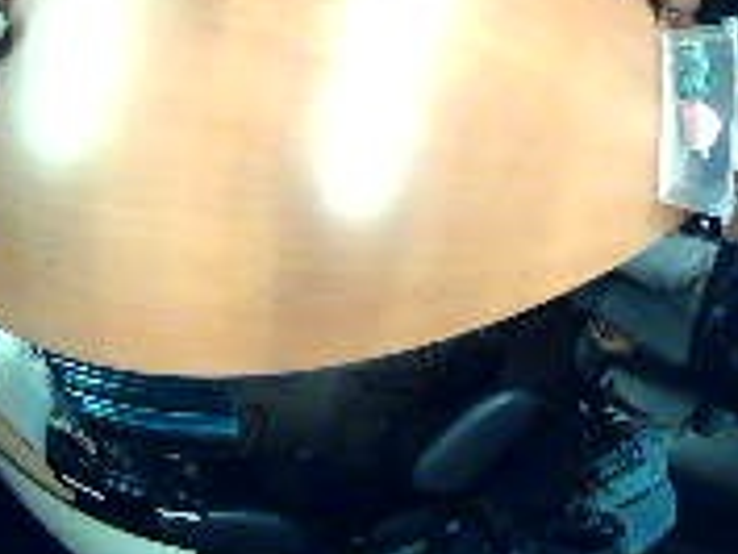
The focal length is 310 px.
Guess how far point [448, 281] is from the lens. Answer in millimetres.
350 millimetres
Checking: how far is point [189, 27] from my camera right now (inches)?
6.4 inches
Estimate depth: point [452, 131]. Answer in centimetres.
26.7 centimetres
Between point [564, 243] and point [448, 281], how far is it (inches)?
8.4 inches
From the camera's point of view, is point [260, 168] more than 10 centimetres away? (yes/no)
yes
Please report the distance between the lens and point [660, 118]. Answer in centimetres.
41.7 centimetres
